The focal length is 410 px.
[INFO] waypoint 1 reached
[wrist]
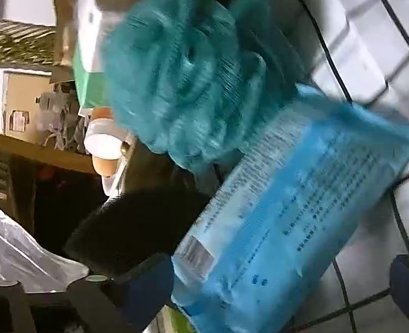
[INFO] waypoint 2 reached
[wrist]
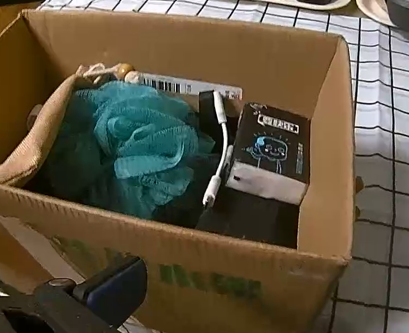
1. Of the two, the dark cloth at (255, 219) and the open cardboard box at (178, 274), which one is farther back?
the dark cloth
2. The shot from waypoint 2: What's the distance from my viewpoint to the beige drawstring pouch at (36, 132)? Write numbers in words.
twenty-four centimetres
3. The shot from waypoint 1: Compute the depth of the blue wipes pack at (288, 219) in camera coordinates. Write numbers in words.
seventeen centimetres
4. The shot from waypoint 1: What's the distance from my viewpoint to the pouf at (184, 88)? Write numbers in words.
twenty-one centimetres
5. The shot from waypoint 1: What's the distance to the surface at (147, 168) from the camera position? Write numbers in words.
thirty centimetres
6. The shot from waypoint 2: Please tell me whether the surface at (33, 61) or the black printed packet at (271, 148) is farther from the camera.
the surface at (33, 61)
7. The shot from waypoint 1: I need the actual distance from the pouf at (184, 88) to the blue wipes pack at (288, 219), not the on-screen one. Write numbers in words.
nine centimetres
